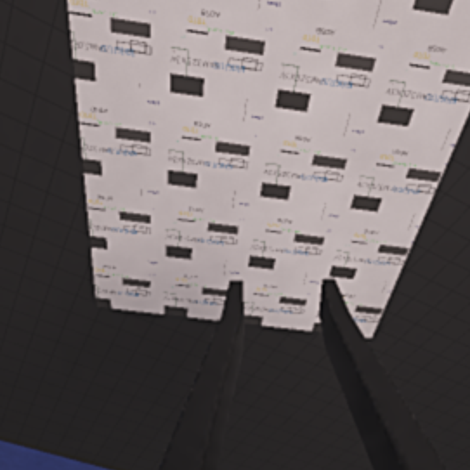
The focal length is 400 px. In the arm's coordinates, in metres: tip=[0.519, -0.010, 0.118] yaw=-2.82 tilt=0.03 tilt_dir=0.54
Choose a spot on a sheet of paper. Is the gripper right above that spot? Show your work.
Sheet of paper: at (281, 68)
Where the gripper would land: (276, 174)
Gap right in the image ≈ 0.001 m
Gap up in the image ≈ 0.061 m
Image right, in the arm's axes = (cos(yaw), sin(yaw)) = (cos(-2.82), sin(-2.82)) = (-0.949, -0.316)
Image up, in the arm's axes = (-sin(yaw), cos(yaw)) = (0.316, -0.949)
Move = gap right · image right + gap up · image up = 0.001 · (-0.949, -0.316) + 0.061 · (0.316, -0.949) = (0.018, -0.058) m
New position = tip + move = (0.519, -0.010) + (0.018, -0.058) = (0.537, -0.068) m
Distance to move = √(0.018² + (-0.058)²) = 0.061 m
Lined up (within 0.02 m)? 0.061 ≥ 0.02, so no
